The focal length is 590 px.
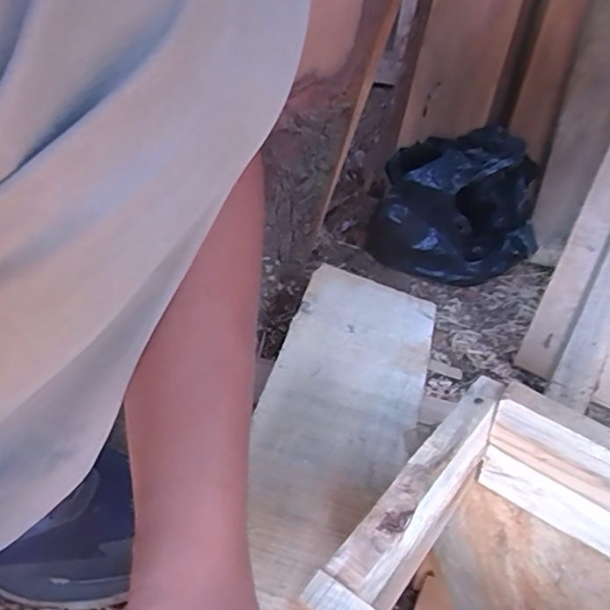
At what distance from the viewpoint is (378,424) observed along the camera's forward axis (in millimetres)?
480

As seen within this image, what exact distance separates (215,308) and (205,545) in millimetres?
96

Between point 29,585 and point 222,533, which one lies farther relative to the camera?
point 29,585

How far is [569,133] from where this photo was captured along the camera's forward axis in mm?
627

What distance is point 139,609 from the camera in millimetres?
186

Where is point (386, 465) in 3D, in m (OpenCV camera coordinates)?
(0.062, 0.123, 0.450)

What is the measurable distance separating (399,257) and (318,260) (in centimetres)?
11.6

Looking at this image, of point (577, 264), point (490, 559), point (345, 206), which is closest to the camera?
point (490, 559)

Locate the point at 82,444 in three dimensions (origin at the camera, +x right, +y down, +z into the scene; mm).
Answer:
(-105, 65, 276)

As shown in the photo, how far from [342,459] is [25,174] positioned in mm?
360

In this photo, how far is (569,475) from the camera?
0.934ft

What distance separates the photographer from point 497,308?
647 millimetres

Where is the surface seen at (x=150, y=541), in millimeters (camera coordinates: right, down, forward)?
(-52, 80, 199)

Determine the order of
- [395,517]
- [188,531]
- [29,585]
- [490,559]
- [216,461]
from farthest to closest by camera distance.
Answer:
[29,585] → [490,559] → [395,517] → [216,461] → [188,531]

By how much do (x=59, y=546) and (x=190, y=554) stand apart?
24.0 cm

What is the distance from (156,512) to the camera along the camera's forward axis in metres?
0.20

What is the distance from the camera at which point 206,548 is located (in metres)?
0.19

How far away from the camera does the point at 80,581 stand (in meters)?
0.39

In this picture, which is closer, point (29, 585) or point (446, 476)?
point (446, 476)

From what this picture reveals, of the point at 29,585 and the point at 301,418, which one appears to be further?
the point at 301,418

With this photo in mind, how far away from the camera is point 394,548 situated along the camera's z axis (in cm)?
24.1

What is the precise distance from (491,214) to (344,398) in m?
0.31

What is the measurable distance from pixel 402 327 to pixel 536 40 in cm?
51.8
